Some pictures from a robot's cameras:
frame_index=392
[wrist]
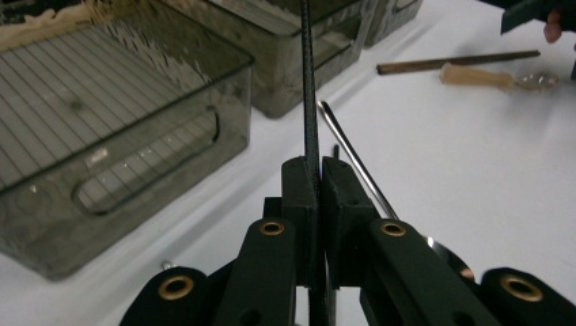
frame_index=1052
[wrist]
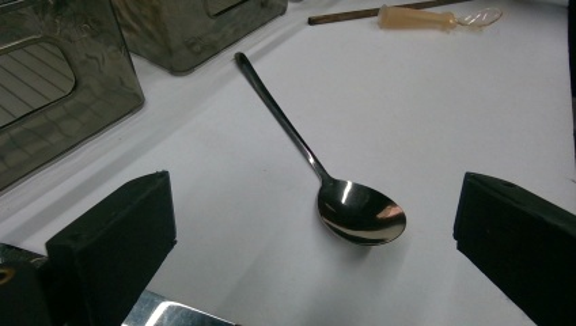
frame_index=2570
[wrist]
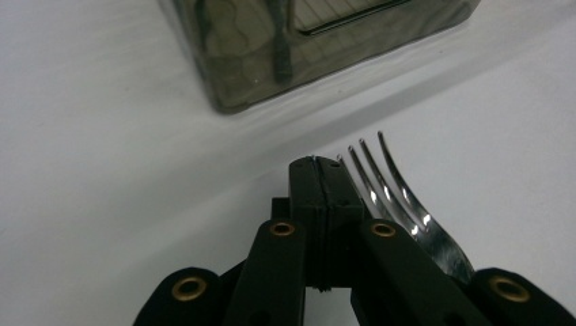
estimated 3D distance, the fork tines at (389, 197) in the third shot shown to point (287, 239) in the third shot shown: 7 centimeters
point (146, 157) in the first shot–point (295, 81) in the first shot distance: 13 centimeters
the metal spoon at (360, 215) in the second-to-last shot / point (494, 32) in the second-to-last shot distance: 31 centimeters
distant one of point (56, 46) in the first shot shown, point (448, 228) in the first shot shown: Point (56, 46) in the first shot shown
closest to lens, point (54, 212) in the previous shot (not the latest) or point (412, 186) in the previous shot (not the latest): Point (54, 212) in the previous shot (not the latest)
